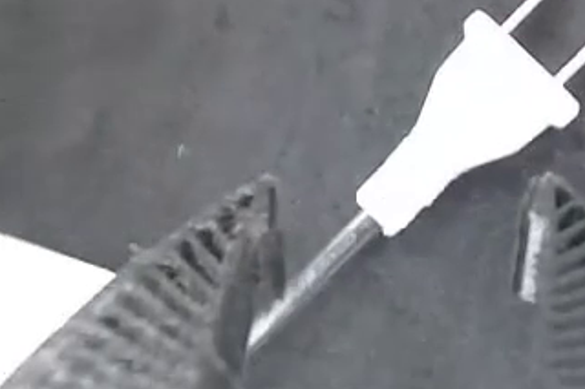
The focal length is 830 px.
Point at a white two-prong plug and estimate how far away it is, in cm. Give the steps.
Location: (483, 114)
Opposite edges: (439, 67), (520, 148)
Span in the image = √((520 - 439)² + (148 - 67)²) = 115 px
Real span ≈ 2.1 cm
Depth = focal length · real span / span in the image = 830 · 2.1 / 115 = 15.2 cm
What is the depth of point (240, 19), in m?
0.159
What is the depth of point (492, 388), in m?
0.152
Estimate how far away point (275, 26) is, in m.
0.158
